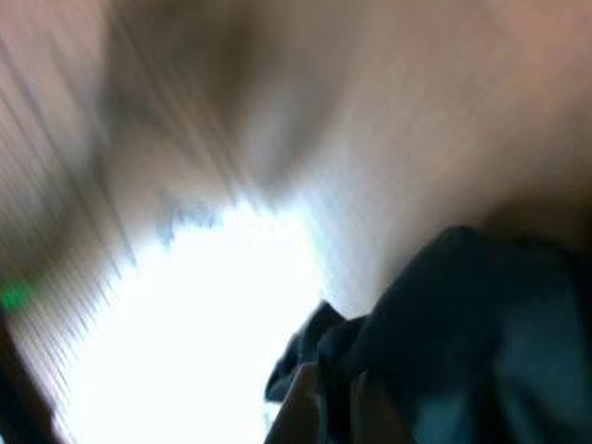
**Where along the depth axis is the spot at pixel (346, 207), counting from the camera? Reply in plain English.**
Around 263 millimeters.

**Tell me how far it is between the spot at pixel (557, 192) and the spot at pixel (566, 69). Reply in plain English.**
My estimate is 63 millimeters.

**What depth would a depth sensor at the camera report for the spot at pixel (557, 192)? Reply in plain English.**
About 234 millimeters from the camera.

**Now find how far the spot at pixel (202, 101) is from the spot at pixel (16, 182). Reply in plain English.**
About 138 millimeters.

**depth check: the spot at pixel (250, 144) vs the spot at pixel (566, 69), which is farther
Reply in plain English.**
I think the spot at pixel (250, 144).

**From this vantage point, how far off is the spot at pixel (274, 435)? Reply in plain English.**
67 millimeters or so.

**More than 600 millimeters between the camera and the spot at pixel (202, 101)? Yes or no?**
No.

**Tell me how far into the scene the spot at pixel (16, 182) sits, measured from the camera. Reply in plain English.**
The camera is 316 millimeters from the spot at pixel (16, 182).

